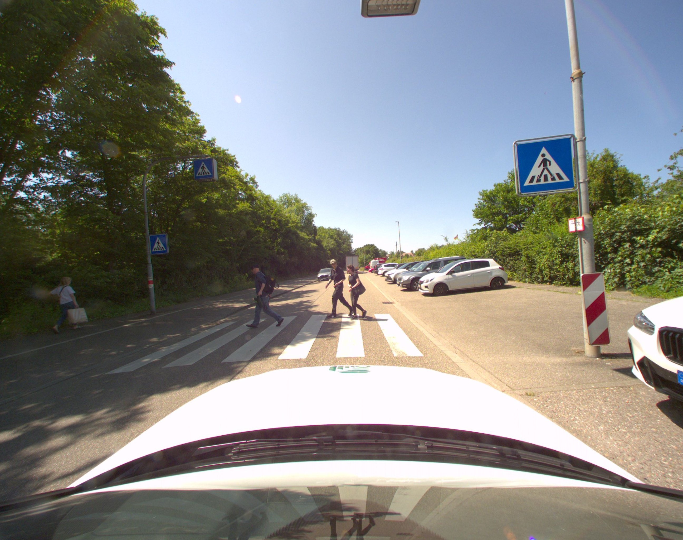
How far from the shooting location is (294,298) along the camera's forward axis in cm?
1389

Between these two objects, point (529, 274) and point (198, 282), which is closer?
point (529, 274)

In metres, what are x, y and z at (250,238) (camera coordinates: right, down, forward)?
(-11.54, -3.58, 30.85)

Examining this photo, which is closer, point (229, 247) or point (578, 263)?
point (578, 263)

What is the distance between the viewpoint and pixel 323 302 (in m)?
11.2

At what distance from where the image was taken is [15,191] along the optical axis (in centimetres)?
681

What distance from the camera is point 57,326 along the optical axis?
7373 millimetres

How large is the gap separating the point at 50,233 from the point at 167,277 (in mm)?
9495

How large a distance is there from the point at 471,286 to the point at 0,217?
1566cm

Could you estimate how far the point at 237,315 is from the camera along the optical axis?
9.86 meters

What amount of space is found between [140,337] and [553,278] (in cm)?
1492

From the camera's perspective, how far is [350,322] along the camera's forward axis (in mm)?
7232

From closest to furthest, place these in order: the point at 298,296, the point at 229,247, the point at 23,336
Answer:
the point at 23,336 < the point at 298,296 < the point at 229,247

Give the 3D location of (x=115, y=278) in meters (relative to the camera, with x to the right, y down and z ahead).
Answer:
(-9.30, 0.38, 10.30)

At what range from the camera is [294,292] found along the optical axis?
18.2 m

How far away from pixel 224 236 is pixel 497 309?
1987cm

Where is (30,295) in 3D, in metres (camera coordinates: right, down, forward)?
(-12.11, 1.00, 9.79)

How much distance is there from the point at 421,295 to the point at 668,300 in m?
9.80

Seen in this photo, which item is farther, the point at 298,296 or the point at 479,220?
the point at 479,220

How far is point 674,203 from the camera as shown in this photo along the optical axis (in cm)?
694

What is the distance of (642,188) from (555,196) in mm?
4939

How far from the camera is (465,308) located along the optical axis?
8.03m

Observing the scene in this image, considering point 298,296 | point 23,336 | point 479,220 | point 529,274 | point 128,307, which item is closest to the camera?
point 23,336
